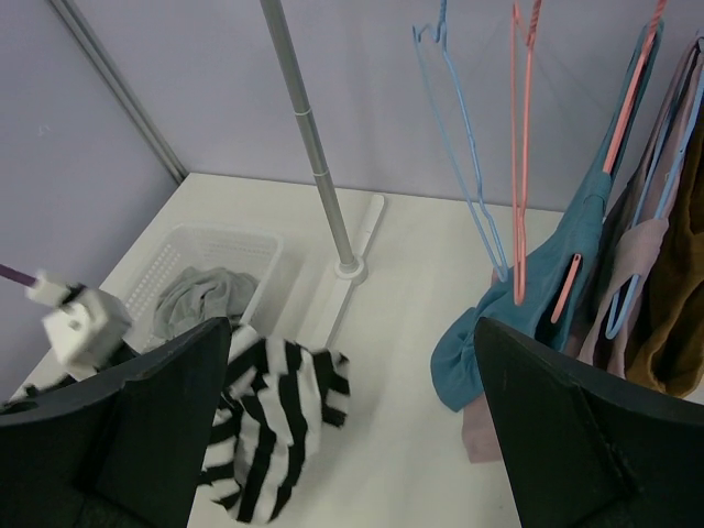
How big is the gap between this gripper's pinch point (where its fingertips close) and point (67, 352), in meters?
0.24

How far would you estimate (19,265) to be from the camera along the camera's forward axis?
0.81 m

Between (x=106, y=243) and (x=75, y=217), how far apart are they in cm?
9.4

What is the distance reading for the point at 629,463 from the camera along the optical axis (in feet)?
0.21

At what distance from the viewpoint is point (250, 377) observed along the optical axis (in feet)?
1.32

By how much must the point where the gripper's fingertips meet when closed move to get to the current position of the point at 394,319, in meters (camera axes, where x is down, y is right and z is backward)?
(0.066, 0.066, -0.577)

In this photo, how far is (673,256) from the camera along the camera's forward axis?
0.41m

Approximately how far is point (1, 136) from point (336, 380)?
752 millimetres

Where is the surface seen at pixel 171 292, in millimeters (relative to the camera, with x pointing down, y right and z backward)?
(42, -338, -782)

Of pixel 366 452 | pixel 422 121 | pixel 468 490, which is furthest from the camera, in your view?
pixel 422 121

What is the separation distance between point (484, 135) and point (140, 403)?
28.60 inches

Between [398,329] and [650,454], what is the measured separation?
657 millimetres

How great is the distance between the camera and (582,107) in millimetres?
620

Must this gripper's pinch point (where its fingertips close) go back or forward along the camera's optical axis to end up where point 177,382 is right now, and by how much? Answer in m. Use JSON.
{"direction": "back", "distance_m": 0.044}

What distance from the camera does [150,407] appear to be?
9.1 centimetres

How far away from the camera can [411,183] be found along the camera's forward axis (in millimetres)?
869

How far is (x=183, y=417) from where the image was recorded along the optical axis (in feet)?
0.35

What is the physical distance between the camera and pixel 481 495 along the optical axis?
1.795 feet

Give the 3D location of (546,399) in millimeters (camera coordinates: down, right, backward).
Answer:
(29, 42, -94)

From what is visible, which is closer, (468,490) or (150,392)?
(150,392)

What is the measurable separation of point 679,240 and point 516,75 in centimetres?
33.7

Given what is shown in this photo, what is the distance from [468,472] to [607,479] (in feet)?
1.83

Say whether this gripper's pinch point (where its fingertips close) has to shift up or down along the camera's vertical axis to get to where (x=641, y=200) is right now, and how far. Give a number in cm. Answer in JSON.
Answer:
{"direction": "up", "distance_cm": 8.2}

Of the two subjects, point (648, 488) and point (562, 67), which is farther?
point (562, 67)

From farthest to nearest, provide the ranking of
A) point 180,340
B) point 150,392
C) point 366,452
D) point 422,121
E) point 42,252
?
point 42,252 > point 422,121 > point 366,452 > point 180,340 > point 150,392

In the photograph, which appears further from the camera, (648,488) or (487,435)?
(487,435)

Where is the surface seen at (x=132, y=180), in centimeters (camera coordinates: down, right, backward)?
(-20.6, -52.6, -100.5)
